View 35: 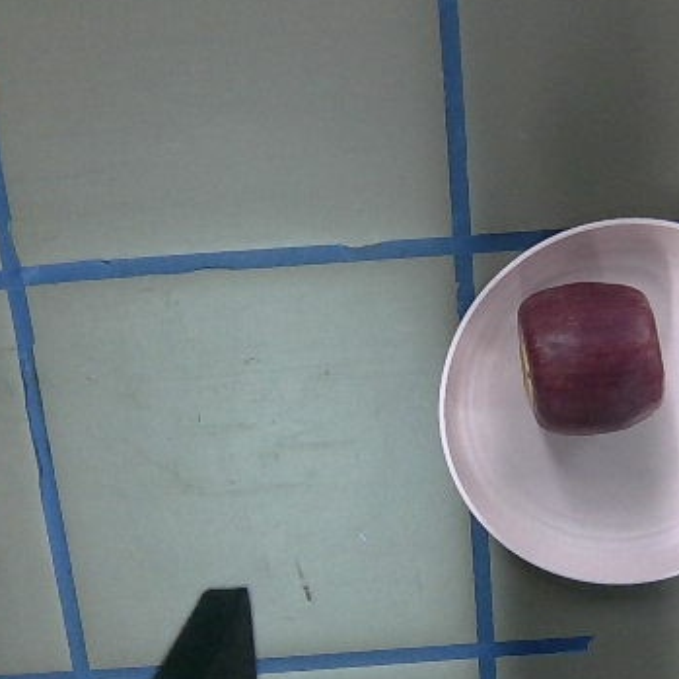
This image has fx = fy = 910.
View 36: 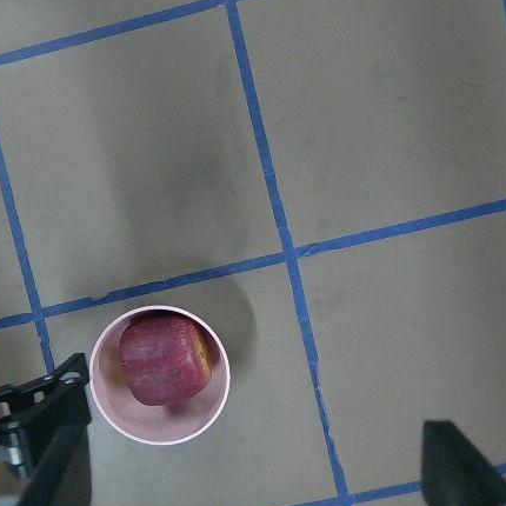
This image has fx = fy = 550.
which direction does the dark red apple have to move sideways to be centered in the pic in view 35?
left
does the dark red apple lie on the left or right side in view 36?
left
